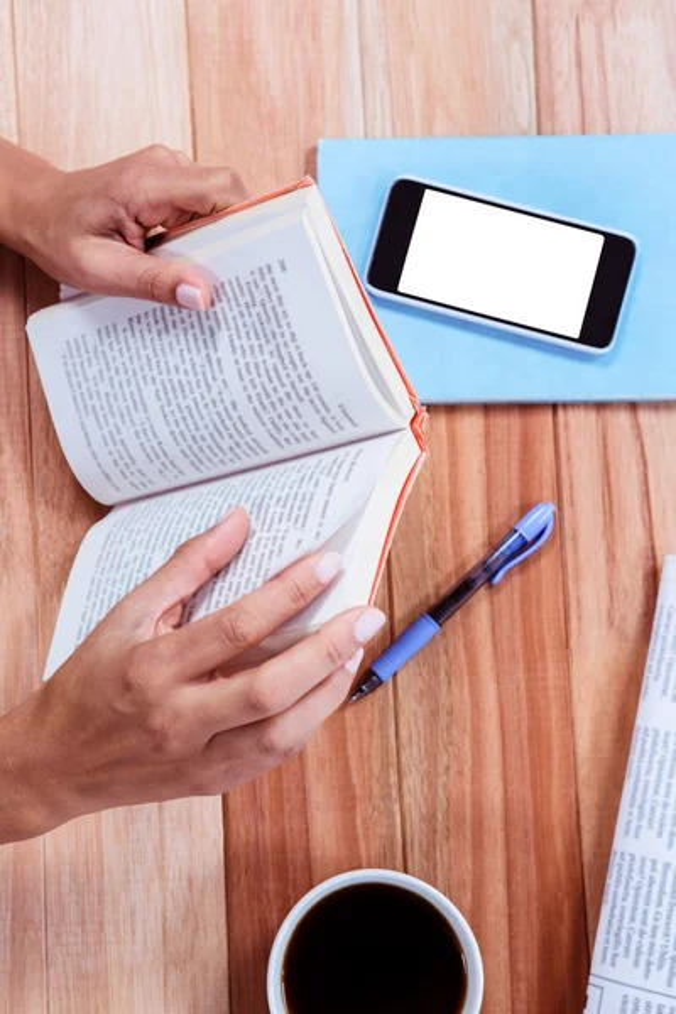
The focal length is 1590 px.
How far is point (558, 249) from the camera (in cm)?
78.5
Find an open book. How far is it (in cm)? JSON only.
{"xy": [232, 416], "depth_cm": 72.0}
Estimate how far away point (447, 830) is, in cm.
76.6
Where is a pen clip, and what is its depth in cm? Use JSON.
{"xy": [526, 551], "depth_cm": 77.1}
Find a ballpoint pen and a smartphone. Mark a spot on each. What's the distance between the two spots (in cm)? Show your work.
Ballpoint pen: at (460, 595), depth: about 76.5 cm
Smartphone: at (502, 266), depth: about 78.6 cm
Difference in the image plane: about 16.4 cm
Depth difference = 78.6 - 76.5 = 2.1 cm
Distance = sqrt(difference in the image plane^2 + depth difference^2) = sqrt(16.4^2 + 2.1^2) = 16.5 cm
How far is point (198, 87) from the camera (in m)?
0.805
